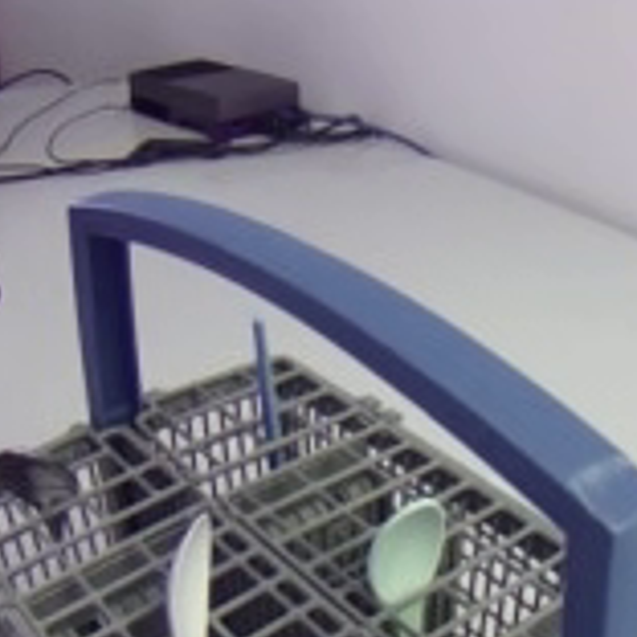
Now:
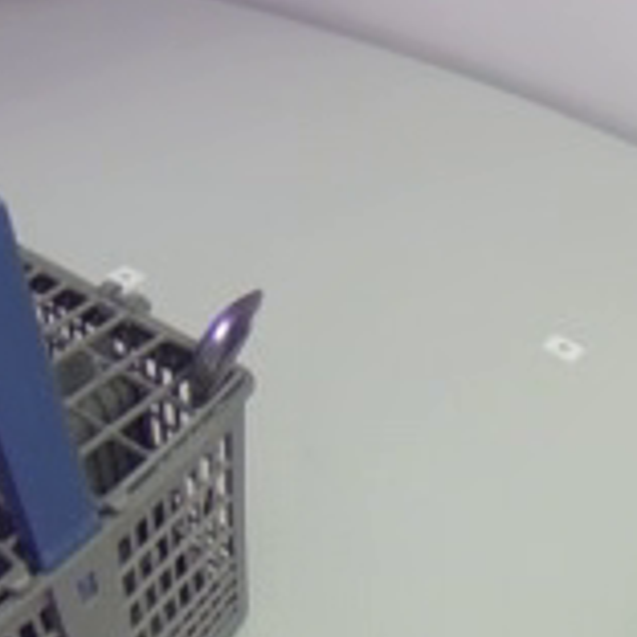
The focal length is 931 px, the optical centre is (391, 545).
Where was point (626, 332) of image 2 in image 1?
out of view
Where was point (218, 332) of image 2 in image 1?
out of view
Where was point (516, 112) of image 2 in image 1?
out of view
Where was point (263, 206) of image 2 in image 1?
[618, 431]
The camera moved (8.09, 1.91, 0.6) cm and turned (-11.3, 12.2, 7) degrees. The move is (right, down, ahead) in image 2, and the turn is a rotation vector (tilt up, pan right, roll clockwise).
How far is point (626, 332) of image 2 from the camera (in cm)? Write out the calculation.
In image 1: out of view, so can't triangulate
Estimated depth ≈ 47.9 cm
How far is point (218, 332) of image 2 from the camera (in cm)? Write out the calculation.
In image 1: out of view, so can't triangulate
Estimated depth ≈ 22.9 cm
